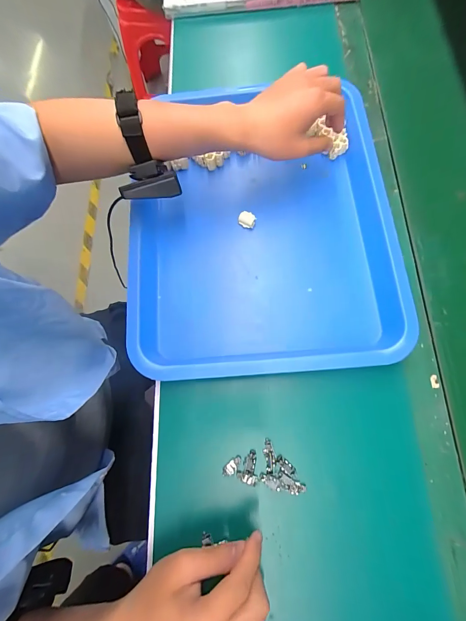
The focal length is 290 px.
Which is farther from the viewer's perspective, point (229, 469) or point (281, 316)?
point (281, 316)

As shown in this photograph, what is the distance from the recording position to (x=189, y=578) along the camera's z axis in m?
0.257

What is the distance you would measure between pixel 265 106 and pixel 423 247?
287 millimetres

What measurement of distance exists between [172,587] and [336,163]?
0.542m

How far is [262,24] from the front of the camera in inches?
22.12

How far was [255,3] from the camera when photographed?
56.0 cm

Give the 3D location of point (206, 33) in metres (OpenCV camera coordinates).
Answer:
(-0.053, -0.560, 0.585)

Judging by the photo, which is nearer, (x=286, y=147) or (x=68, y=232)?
(x=286, y=147)

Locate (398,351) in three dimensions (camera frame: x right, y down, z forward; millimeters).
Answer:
(185, 46, 324)

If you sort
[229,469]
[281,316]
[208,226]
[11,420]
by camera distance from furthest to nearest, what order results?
[208,226]
[281,316]
[229,469]
[11,420]

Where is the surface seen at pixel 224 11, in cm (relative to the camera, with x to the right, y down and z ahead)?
(-1.6, -57.9, 56.2)

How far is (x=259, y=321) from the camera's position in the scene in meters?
0.382

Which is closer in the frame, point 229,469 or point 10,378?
point 10,378

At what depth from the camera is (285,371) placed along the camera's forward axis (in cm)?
32.8

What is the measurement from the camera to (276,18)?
1.823 feet

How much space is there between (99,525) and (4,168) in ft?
1.741

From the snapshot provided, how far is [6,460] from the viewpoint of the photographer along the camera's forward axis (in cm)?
25.7

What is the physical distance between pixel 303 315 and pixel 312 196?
187mm

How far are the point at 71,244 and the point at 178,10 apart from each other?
3.127 ft

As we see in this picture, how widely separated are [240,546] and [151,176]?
39.4 centimetres

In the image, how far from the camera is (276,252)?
412 millimetres

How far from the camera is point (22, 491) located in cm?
27.1

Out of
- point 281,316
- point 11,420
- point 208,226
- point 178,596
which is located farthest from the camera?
point 208,226
